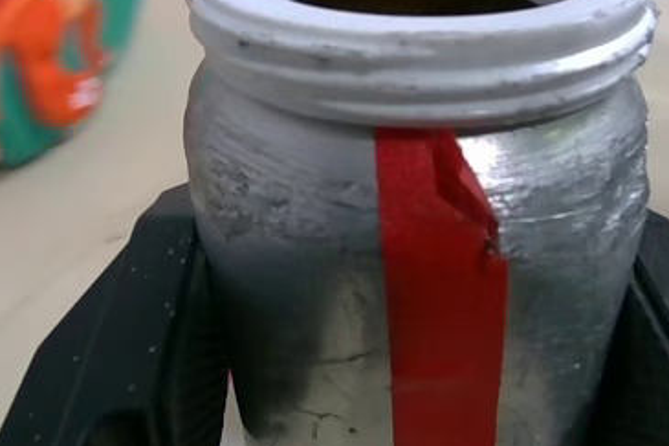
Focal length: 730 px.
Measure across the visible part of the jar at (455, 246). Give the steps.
Physical size ≈ 4.0 cm
Endpoints: (204, 246), (636, 246)
Apparent size = 636 − 204 = 432 px
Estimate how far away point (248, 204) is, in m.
0.063
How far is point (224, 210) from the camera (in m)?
0.065
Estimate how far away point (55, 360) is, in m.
0.063
